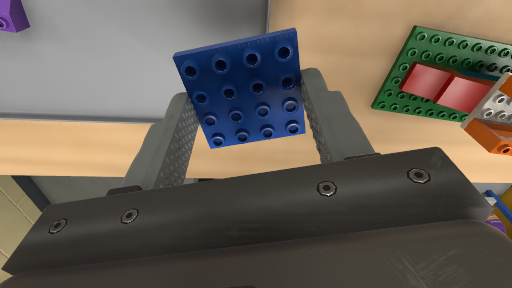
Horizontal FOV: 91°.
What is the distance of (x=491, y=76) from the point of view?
27.6 centimetres

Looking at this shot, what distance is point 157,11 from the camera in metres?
0.238

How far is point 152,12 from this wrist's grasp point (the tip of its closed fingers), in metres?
0.159

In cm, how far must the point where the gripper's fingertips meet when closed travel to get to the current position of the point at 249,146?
20.4

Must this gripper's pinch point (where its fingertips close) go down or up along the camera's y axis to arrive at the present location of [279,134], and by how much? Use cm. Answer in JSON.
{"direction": "down", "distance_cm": 2.3}

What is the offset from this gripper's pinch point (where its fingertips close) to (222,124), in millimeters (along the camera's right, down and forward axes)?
(-15, 17, 6)

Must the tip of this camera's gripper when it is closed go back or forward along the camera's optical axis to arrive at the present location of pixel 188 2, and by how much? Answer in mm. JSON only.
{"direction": "forward", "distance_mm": 84}

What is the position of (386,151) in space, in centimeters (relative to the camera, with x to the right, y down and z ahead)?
(18.6, 1.1, 36.1)

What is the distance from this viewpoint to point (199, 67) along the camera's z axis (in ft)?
0.426

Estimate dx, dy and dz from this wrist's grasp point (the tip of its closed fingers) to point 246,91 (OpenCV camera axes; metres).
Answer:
(0.000, -0.001, -0.008)

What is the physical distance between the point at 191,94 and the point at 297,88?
0.195 ft

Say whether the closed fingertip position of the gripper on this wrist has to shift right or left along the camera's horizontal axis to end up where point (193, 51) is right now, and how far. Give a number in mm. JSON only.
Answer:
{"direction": "left", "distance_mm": 26}

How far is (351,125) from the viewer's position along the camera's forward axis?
0.311ft

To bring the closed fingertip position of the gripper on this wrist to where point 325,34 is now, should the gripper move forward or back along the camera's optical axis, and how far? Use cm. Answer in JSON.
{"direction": "forward", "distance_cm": 10.7}

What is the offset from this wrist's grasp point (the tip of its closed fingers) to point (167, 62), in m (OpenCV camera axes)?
(-0.089, -0.058, 0.120)

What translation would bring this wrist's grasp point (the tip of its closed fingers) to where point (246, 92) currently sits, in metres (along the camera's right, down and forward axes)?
(0.000, 0.000, -0.008)

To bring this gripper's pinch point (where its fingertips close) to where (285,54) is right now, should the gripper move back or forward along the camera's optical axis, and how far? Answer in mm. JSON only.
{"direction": "back", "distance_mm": 22}

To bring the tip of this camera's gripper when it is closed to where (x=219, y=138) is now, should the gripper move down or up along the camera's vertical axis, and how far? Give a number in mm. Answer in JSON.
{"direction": "down", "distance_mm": 25}

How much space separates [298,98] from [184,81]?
0.211 ft

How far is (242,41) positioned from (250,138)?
61 mm
